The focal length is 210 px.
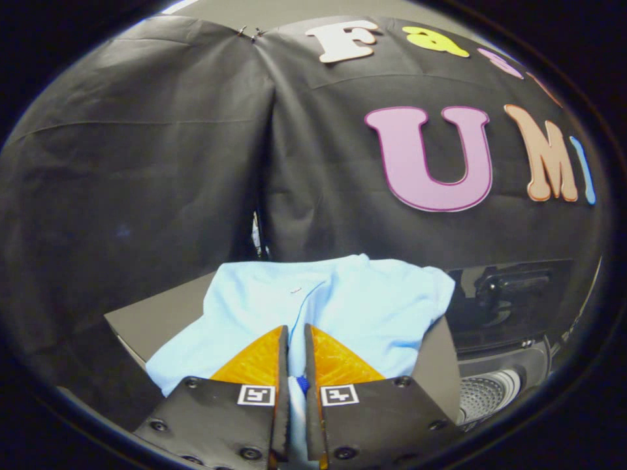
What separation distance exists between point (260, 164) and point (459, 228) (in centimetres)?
51.1

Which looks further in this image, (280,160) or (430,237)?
(280,160)

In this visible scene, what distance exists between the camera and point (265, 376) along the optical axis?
0.073 meters

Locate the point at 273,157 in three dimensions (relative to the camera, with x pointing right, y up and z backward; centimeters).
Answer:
(-10.2, 23.1, -51.6)

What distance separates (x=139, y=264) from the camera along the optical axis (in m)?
0.258

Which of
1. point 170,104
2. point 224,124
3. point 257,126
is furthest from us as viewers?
point 257,126

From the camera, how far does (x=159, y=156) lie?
269 mm

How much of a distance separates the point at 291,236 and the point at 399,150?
1.192 ft

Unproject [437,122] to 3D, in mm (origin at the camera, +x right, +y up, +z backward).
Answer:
(291, 303, -369)

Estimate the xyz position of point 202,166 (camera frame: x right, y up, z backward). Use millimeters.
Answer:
(-207, 151, -348)

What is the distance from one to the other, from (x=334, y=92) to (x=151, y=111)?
0.441 meters

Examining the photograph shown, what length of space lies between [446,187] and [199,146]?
52.8 cm

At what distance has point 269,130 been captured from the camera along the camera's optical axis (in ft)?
1.611

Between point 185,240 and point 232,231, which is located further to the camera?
point 232,231

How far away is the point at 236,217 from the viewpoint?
437mm

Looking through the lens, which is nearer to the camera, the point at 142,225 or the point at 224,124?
the point at 142,225

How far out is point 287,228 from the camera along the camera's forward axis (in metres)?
0.546

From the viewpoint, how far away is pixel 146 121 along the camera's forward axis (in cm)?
22.9

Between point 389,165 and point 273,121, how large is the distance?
327mm

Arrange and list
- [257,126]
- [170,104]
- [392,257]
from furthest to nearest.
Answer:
[392,257], [257,126], [170,104]

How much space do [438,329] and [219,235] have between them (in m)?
0.403

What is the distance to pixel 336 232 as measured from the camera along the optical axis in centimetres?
56.5

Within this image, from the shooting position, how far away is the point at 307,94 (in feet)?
1.532
